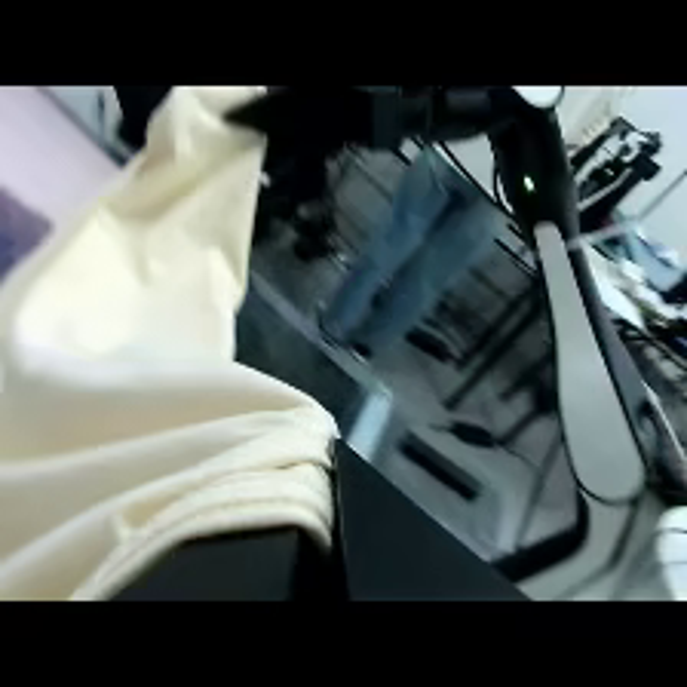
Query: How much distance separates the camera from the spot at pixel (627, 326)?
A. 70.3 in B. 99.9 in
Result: B.
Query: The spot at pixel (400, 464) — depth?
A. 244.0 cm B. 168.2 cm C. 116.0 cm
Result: C.
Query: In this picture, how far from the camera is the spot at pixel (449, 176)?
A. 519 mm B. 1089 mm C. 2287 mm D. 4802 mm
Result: C.
